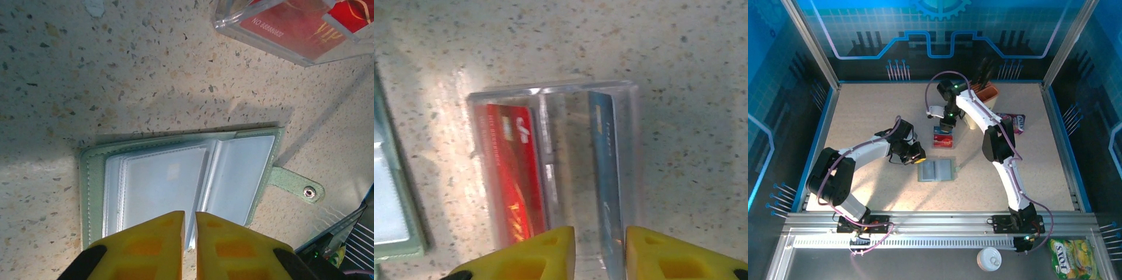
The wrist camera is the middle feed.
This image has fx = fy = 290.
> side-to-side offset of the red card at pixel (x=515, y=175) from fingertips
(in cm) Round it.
left: 4 cm
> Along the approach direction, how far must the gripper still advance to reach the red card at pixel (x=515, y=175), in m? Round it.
0.04 m
